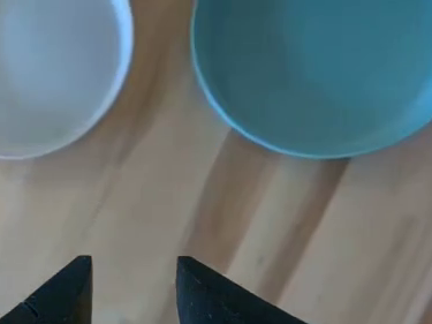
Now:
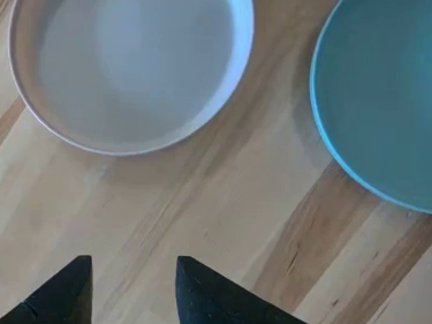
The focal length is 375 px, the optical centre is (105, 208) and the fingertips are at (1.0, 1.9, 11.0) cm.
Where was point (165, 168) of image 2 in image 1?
[82, 162]
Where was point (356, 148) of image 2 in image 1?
[249, 112]
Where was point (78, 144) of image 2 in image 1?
out of view
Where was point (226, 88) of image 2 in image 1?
[120, 76]
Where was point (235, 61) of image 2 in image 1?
[123, 51]
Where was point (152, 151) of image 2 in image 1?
[65, 147]
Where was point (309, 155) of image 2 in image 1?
[209, 127]
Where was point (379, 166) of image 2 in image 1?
[273, 125]
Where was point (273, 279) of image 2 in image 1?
[201, 250]
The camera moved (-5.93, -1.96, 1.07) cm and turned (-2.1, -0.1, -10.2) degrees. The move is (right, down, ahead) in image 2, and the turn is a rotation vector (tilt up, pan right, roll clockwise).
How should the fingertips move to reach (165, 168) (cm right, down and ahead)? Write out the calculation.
Match in image 1: (82, 162)
Lens distortion: small
Without the rotation = (82, 162) rotated by (2.1, 0.1, 10.2) degrees = (92, 145)
Shift in x = 92 - 165 = -73 px
Pixels from centre = 92 - 105 = -13 px
Depth = (focal length × move right - pixels from centre × move ahead) / shift = (375 × (-5.93) - (-13) × 1.07) / (-73) = (-2223.75 - (-13.91)) / (-73) = -2209.84 / (-73) = 30.3 cm
Right of the camera = (x - centre x) × depth / focal length = (165 - 105) × 30.3 / 375 = 4.8 cm
Down from the camera = (y - centre y) × depth / focal length = (168 - 208) × 30.3 / 375 = -3.2 cm
Offset = (right, down, depth) - fingertips = (4.8, -3.2, 30.3) - (1.0, 1.9, 11.0) = (3.8, -5.1, 19.3) cm
Between the fingers? no
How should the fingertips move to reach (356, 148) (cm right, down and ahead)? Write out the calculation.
Match in image 1: (249, 112)
Lens distortion: small
Without the rotation = (249, 112) rotated by (2.1, 0.1, 10.2) degrees = (267, 125)
Shift in x = 267 - 356 = -89 px
Pixels from centre = 267 - 105 = 162 px
Depth = (focal length × move right - pixels from centre × move ahead) / shift = (375 × (-5.93) - 162 × 1.07) / (-89) = (-2223.75 - 173.34) / (-89) = -2397.09 / (-89) = 26.9 cm
Right of the camera ≈ 18.3 cm
Down from the camera ≈ -4.4 cm
Offset = (right, down, depth) - fingertips = (18.3, -4.4, 26.9) - (1.0, 1.9, 11.0) = (17.3, -6.3, 15.9) cm
Between the fingers? no
